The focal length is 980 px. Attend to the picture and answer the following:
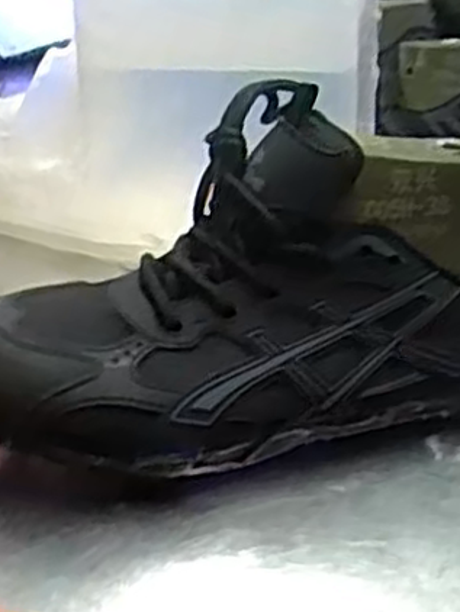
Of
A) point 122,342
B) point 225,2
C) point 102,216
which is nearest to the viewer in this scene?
point 122,342

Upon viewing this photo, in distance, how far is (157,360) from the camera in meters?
0.379

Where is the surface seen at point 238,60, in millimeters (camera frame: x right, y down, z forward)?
(5, -129, 510)

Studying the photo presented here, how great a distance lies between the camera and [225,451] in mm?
381

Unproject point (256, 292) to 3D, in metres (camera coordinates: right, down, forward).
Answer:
(0.010, -0.005, 0.381)

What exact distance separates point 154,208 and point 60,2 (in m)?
0.458

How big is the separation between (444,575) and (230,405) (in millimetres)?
100

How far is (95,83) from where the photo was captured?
1.783 ft

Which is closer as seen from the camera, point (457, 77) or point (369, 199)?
point (369, 199)

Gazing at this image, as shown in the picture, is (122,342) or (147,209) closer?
(122,342)

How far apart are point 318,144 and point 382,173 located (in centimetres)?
3.0

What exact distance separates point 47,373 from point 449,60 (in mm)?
427

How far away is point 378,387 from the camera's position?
0.386 metres

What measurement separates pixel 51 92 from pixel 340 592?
0.365 meters

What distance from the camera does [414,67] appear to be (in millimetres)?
702

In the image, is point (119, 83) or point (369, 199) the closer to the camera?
point (369, 199)

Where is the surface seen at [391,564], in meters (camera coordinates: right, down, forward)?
(0.058, 0.093, 0.352)

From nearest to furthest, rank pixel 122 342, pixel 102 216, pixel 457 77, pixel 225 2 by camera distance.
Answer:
pixel 122 342 → pixel 225 2 → pixel 102 216 → pixel 457 77

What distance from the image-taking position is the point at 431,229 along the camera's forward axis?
0.393m

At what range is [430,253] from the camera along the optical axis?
395 mm

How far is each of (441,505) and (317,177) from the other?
0.444ft

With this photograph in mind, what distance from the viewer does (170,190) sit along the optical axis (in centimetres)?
54.6

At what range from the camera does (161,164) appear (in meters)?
0.542
